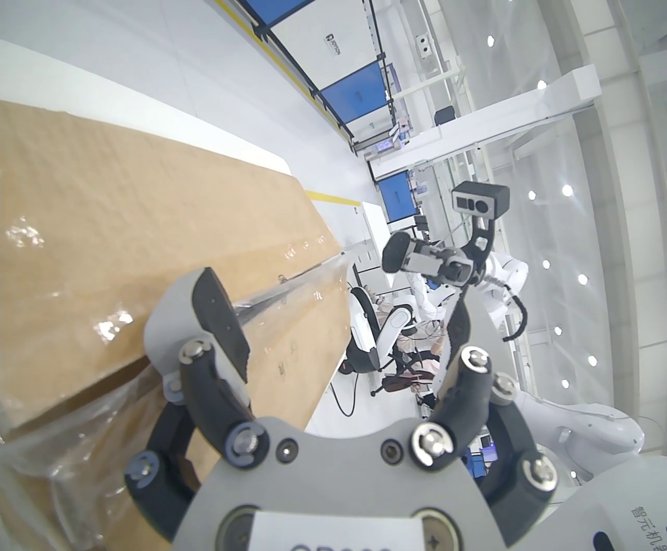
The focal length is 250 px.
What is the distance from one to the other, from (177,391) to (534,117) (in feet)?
19.517

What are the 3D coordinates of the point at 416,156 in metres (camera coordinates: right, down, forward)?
(1.614, -2.519, 5.231)

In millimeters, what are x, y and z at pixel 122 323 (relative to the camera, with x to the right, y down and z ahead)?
(-82, 18, 90)

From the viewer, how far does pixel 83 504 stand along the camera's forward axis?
72 millimetres

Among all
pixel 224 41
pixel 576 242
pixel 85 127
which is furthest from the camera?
pixel 576 242

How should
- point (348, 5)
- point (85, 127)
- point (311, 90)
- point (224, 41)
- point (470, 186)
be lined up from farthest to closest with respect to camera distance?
point (311, 90), point (348, 5), point (224, 41), point (470, 186), point (85, 127)

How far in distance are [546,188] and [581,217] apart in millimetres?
980

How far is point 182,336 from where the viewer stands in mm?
80

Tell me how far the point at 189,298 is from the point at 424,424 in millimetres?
83

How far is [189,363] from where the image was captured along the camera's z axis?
0.073 m

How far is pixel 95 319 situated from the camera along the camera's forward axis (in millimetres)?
82

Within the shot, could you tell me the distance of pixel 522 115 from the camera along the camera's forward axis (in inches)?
163.38

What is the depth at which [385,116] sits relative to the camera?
15.546 ft

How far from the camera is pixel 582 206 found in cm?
423.9

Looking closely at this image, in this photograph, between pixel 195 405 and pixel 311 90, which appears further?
pixel 311 90

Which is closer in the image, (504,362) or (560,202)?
(504,362)

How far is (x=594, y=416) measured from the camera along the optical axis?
1.411ft

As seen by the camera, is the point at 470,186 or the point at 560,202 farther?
the point at 560,202

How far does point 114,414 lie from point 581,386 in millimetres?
7768

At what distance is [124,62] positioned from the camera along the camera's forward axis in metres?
1.009

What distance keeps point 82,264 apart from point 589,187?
6.081m

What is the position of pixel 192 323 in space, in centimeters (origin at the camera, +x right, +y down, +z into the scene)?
(-4.9, 1.6, 8.1)

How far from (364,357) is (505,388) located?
6.945 feet
